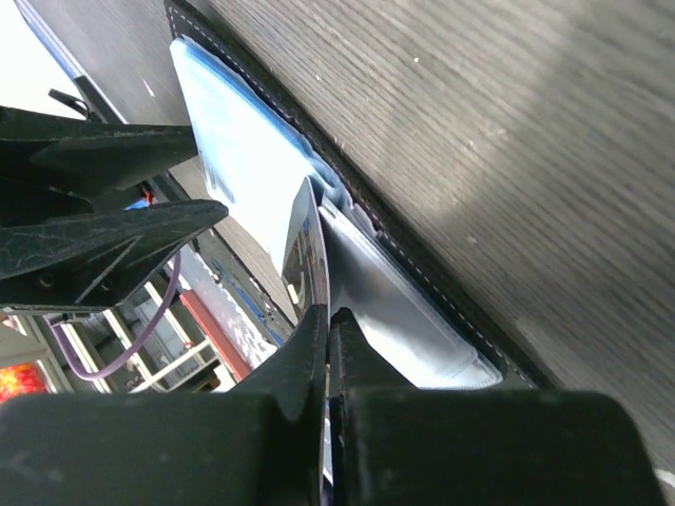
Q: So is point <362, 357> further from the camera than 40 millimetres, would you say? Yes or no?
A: yes
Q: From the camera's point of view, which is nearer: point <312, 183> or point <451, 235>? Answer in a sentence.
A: Between point <312, 183> and point <451, 235>, the one more in the foreground is point <451, 235>.
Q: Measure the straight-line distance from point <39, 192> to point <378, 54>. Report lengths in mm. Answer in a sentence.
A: A string stretched from point <39, 192> to point <378, 54> would measure 188 millimetres.
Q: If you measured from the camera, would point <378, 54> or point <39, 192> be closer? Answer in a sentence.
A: Comparing point <378, 54> with point <39, 192>, the nearer to the camera is point <378, 54>.
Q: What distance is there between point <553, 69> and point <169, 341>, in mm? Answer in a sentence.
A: A straight line from point <553, 69> to point <169, 341> would be 3779 millimetres long.
